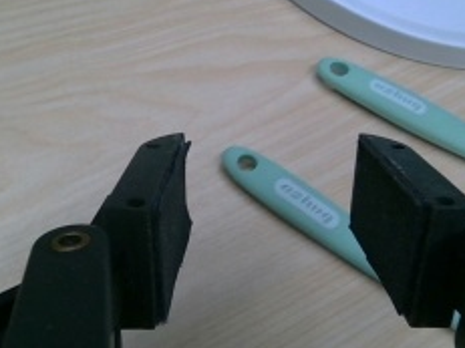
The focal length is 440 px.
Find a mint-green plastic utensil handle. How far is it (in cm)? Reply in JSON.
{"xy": [377, 95], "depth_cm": 17.5}
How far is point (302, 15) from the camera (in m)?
0.20
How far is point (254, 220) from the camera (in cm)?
14.9
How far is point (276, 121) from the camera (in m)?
0.17
